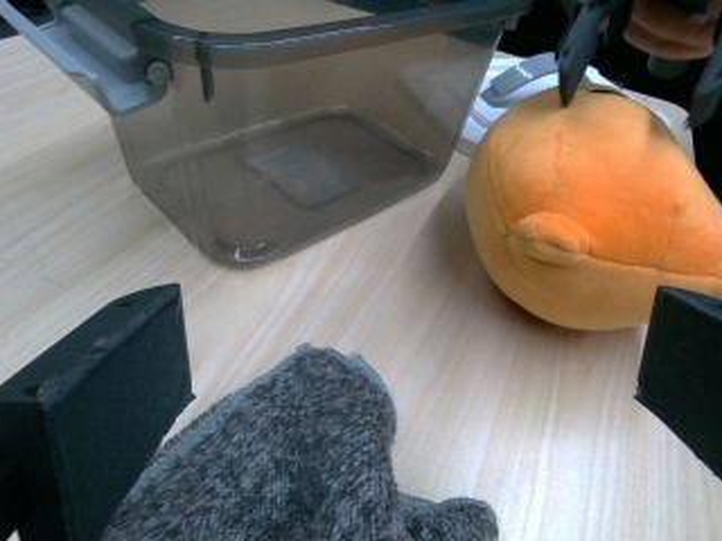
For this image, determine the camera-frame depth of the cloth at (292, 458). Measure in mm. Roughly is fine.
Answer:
183 millimeters
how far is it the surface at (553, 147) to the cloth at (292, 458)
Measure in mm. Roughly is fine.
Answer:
170 millimeters
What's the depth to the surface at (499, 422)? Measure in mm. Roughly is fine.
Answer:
222 millimeters
